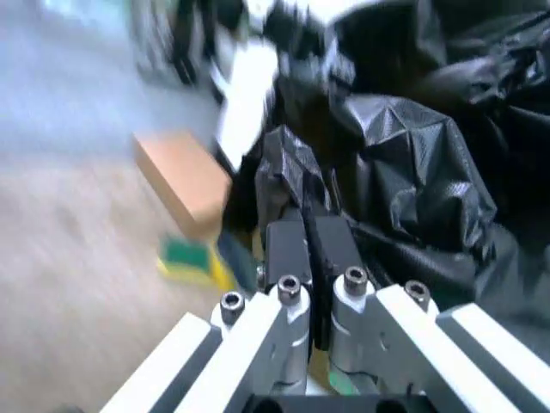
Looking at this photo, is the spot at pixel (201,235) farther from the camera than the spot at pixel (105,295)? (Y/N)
Y.
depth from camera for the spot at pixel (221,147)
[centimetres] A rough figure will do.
Around 98 cm.
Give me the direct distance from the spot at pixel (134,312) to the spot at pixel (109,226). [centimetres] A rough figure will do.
Around 19 cm.
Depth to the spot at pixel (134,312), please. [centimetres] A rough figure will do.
Around 54 cm.
